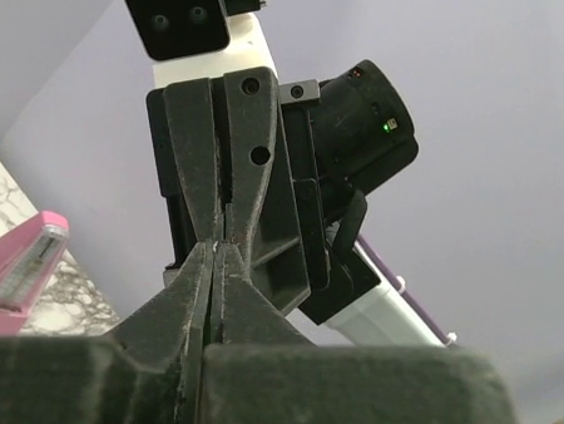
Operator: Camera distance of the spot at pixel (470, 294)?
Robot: 79.0 centimeters
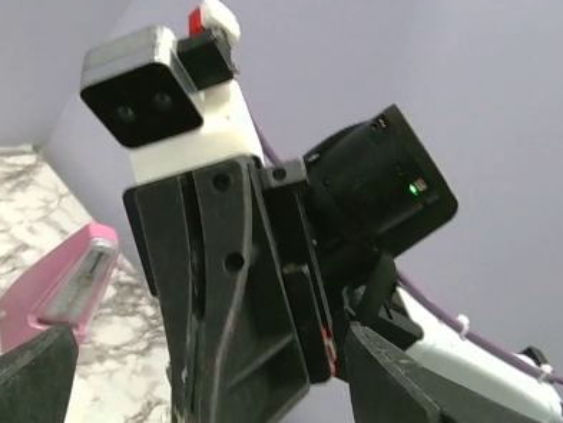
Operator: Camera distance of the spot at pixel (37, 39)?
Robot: 84.8 centimeters
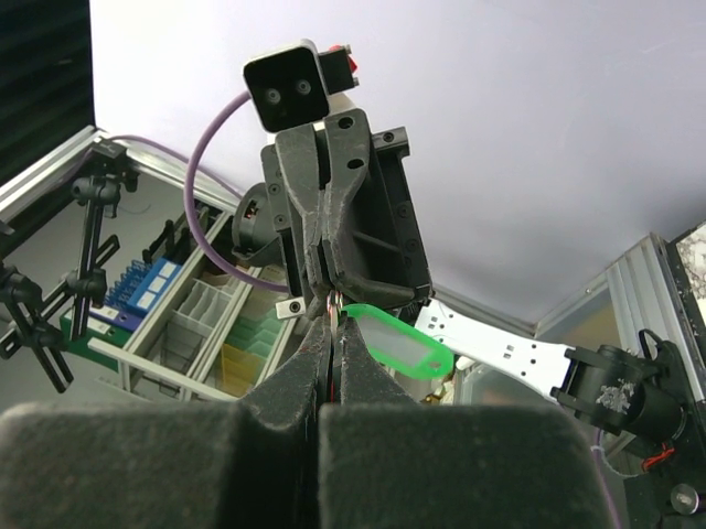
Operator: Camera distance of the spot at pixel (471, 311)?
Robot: 85.3 centimeters
